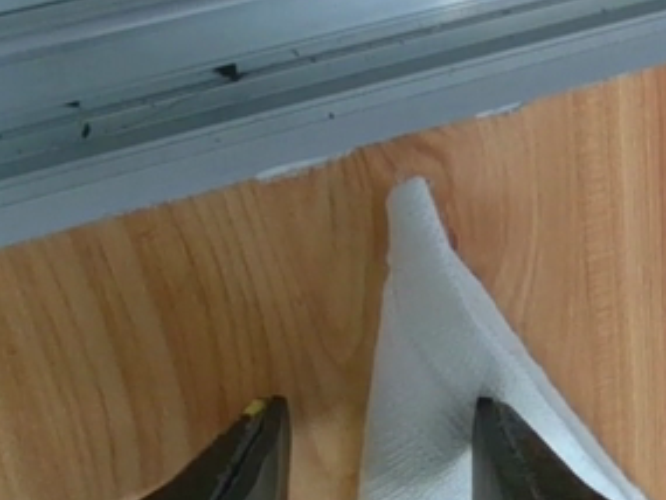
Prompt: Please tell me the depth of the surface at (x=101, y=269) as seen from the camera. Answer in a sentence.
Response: I'd estimate 0.137 m.

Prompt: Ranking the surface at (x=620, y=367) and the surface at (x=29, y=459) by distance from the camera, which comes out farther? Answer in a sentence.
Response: The surface at (x=620, y=367) is the more distant one.

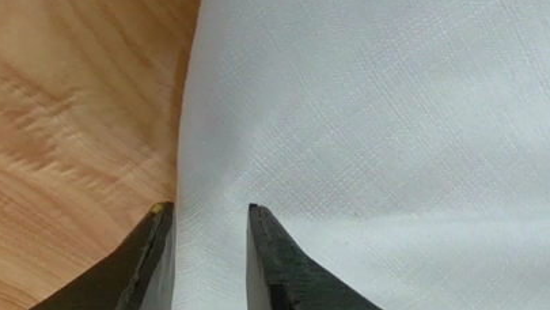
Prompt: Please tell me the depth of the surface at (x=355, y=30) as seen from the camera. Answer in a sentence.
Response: I'd estimate 0.152 m.

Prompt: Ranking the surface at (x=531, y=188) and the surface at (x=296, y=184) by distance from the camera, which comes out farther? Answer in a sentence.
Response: The surface at (x=531, y=188) is the more distant one.

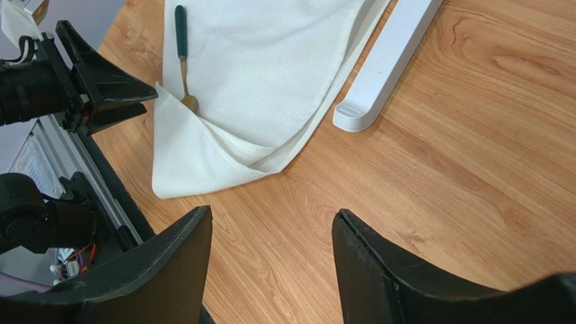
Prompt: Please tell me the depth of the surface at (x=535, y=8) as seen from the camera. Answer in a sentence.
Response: I'd estimate 0.297 m.

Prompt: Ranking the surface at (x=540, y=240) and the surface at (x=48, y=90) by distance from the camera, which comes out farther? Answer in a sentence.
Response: The surface at (x=48, y=90) is the more distant one.

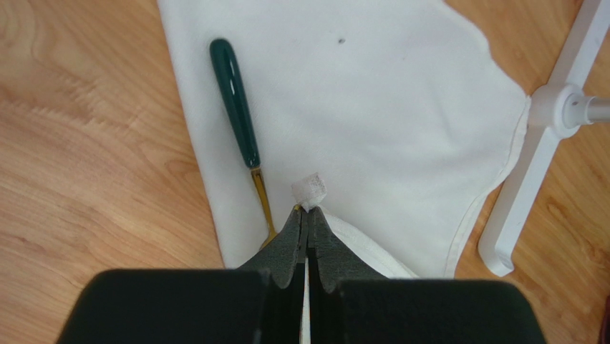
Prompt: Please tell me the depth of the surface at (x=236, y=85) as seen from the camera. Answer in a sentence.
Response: I'd estimate 0.202 m.

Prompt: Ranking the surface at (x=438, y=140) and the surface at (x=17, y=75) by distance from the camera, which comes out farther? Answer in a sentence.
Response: The surface at (x=438, y=140) is the more distant one.

